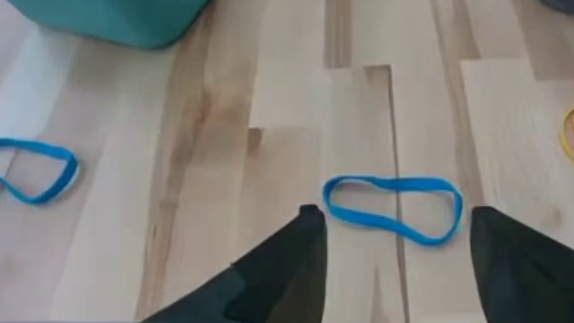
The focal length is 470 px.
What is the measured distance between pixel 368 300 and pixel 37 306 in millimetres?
164

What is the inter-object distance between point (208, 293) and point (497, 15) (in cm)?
30.0

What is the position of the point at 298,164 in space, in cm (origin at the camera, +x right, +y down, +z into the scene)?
(0.7, 0.1, 26.9)

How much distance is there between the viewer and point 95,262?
262 mm

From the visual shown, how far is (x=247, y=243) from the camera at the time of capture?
0.821ft

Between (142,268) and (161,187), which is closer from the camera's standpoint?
(142,268)

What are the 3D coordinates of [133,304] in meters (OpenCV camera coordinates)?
(-0.073, 0.069, 0.246)

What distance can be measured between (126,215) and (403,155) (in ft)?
0.51

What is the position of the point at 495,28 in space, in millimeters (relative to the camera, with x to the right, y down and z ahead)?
(138, -88, 294)

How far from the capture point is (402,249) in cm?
23.1

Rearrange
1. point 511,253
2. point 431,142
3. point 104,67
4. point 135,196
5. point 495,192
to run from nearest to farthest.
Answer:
point 511,253
point 495,192
point 431,142
point 135,196
point 104,67

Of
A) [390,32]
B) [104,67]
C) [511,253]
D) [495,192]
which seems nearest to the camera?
[511,253]

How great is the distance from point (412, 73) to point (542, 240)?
0.22m

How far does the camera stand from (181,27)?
33.5 cm

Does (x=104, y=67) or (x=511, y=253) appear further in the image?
(x=104, y=67)

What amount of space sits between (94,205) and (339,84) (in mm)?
157

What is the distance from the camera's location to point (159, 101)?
31.4 centimetres

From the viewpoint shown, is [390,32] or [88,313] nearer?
[88,313]

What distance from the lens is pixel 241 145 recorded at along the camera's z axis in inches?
11.15

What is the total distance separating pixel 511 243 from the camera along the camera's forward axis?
0.08 metres

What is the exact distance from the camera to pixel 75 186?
0.954 feet

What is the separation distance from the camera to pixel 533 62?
0.900ft

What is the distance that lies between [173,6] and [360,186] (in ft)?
0.57
